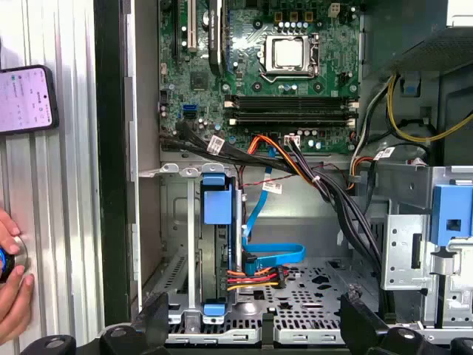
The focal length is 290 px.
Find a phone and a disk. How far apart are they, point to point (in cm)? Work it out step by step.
Phone: pixel (26, 99), depth ≈ 34.0 cm
Disk: pixel (219, 222), depth ≈ 22.8 cm
Difference across the image ≈ 26.6 cm
Depth difference = 34.0 - 22.8 = 11.2 cm
Straight-line distance = sqrt(difference across the image^2 + depth difference^2) = sqrt(26.6^2 + 11.2^2) = 28.9 cm
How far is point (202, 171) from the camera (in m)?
0.224
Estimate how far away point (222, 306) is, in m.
0.232
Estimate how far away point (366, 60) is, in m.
0.313
